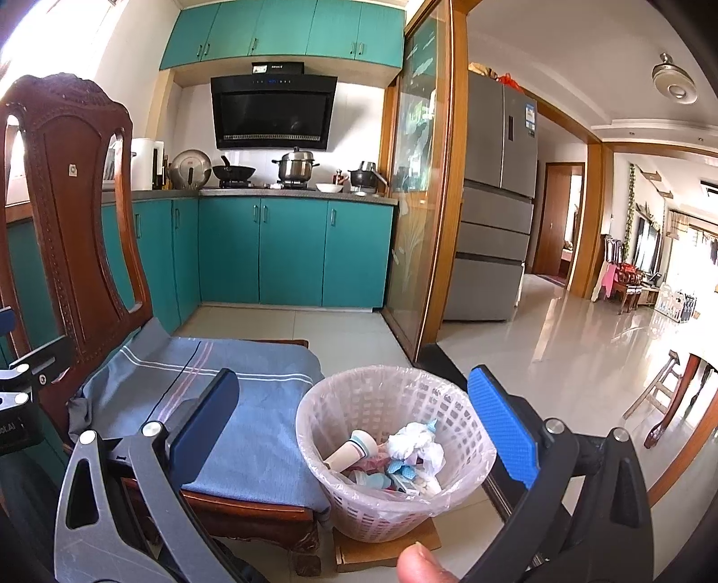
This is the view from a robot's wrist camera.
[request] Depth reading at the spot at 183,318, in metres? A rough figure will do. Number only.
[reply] 1.4
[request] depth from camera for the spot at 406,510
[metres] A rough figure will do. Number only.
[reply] 0.2
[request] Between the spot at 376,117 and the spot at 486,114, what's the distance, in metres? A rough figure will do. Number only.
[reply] 0.9
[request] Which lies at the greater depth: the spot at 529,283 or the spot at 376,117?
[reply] spot at 529,283
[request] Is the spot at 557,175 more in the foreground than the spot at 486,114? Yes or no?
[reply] No
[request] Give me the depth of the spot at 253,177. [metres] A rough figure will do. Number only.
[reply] 1.9
